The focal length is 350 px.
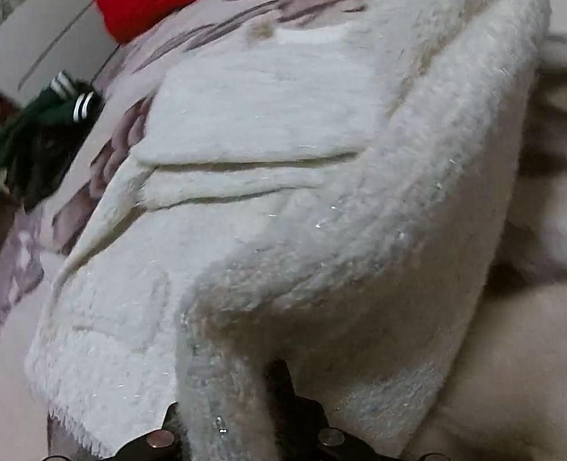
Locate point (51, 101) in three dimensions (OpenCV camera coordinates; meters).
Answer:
(-0.517, -0.323, 0.639)

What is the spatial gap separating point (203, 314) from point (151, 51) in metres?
0.87

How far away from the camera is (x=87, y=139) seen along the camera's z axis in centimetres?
66.4

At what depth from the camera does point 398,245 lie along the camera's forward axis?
0.329ft

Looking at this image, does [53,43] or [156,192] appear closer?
[156,192]

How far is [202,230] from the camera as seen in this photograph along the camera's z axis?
0.30 meters

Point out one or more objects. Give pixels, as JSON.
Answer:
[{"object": "fluffy white garment", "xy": [296, 189]}]

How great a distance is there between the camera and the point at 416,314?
12.3 centimetres

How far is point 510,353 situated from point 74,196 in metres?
0.63

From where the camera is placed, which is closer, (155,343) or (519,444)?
(519,444)

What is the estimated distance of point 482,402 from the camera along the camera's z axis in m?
0.13

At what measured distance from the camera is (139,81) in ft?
2.17

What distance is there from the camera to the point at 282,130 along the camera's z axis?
0.920ft

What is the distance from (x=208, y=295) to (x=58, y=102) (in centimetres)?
81.4

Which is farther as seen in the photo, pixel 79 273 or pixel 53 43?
pixel 53 43

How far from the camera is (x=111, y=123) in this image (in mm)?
615

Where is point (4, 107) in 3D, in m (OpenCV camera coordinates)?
(-1.210, -0.620, 1.130)
